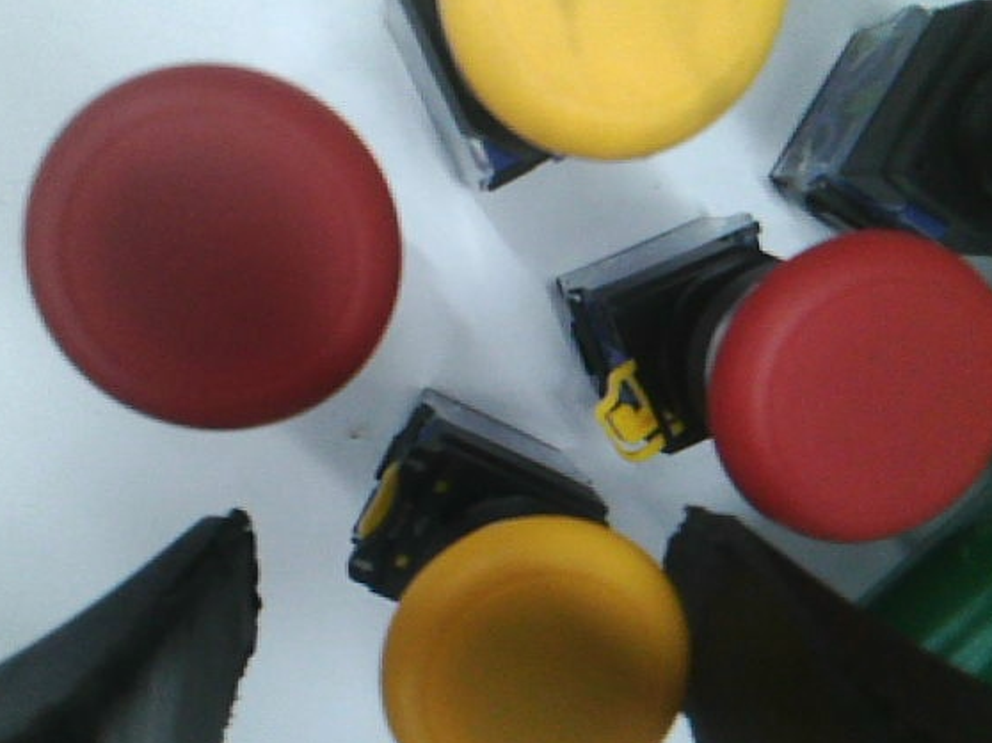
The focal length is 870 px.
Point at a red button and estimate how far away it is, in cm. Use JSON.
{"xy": [214, 242], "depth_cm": 8.9}
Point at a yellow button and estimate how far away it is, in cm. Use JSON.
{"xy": [537, 660], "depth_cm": 10.3}
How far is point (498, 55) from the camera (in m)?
0.092
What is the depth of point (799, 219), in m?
0.178
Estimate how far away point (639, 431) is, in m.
0.144
